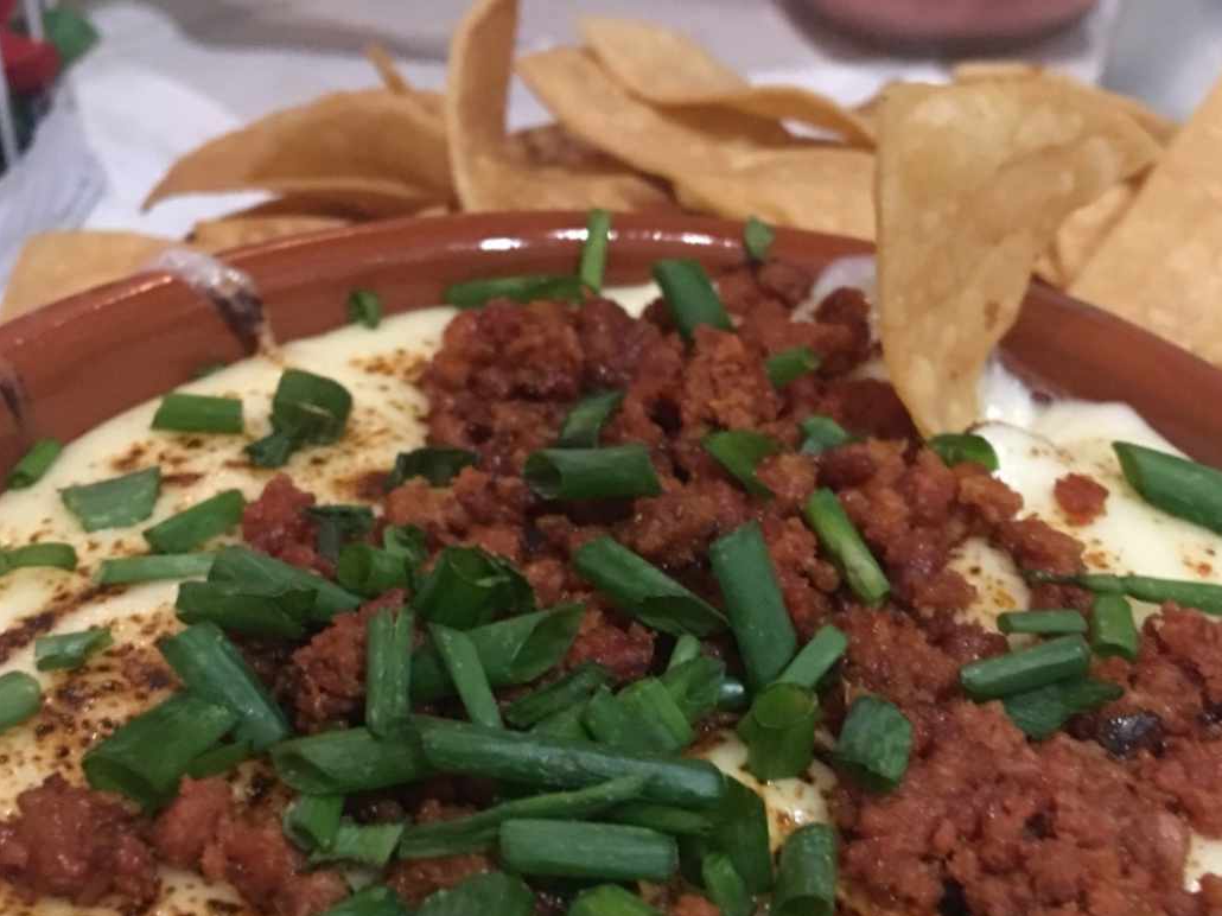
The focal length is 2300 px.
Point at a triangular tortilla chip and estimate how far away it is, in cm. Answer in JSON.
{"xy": [978, 221], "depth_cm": 29.3}
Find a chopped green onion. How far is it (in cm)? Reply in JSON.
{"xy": [502, 812], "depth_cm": 23.3}
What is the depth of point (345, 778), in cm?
23.8
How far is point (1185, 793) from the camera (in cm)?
25.1
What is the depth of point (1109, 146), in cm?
29.8
